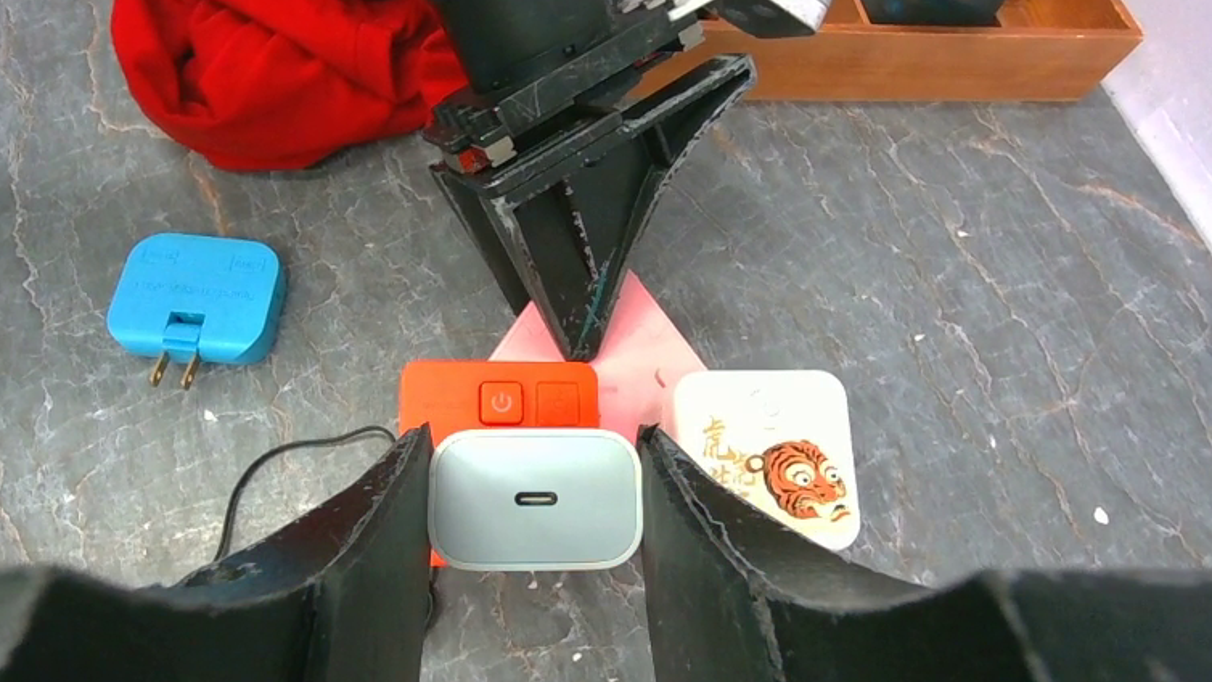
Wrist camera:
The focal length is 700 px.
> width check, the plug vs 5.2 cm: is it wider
yes
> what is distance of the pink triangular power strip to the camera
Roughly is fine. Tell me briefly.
Looks like 28 cm.
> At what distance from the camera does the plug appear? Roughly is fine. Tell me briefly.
29 cm or so.
